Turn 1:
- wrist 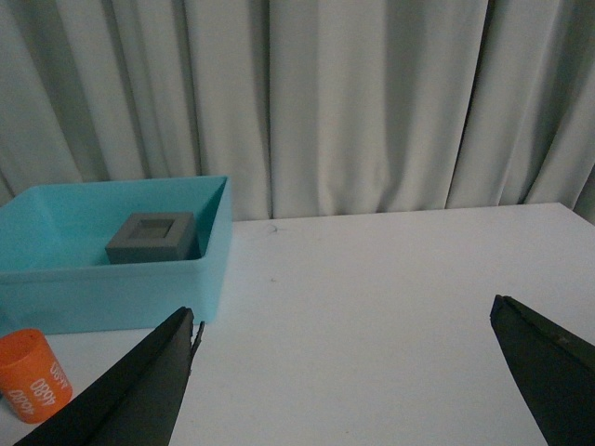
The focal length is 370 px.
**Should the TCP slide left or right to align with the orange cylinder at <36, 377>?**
left

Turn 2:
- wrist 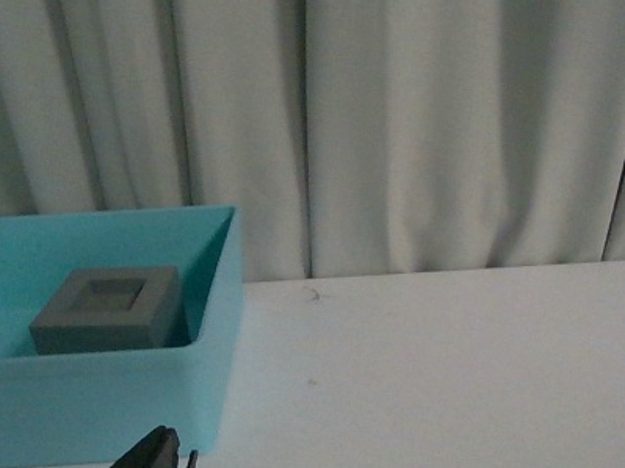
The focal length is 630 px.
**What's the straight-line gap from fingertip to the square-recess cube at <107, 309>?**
~431 mm

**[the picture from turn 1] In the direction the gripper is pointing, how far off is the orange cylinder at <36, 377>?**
~142 mm

